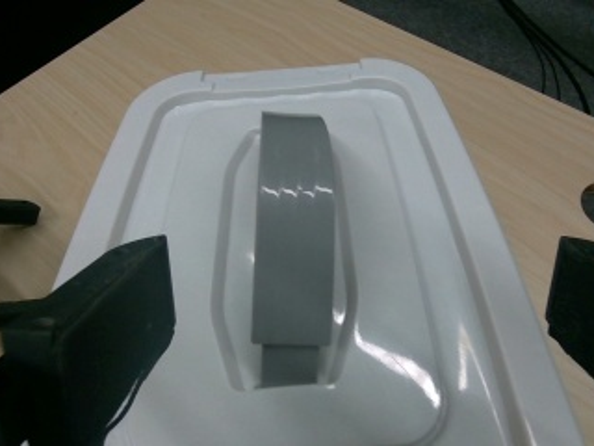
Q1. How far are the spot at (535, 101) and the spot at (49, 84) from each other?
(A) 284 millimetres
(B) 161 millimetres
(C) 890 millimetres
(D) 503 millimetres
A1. D

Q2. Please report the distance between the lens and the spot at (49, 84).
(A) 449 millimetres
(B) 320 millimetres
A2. A

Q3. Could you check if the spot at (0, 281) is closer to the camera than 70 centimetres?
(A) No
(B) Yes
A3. B

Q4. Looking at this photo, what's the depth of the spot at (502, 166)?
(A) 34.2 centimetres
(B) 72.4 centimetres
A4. A

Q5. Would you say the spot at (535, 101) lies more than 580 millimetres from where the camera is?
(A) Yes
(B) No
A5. B

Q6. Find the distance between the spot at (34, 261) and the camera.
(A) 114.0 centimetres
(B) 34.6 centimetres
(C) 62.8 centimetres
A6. B

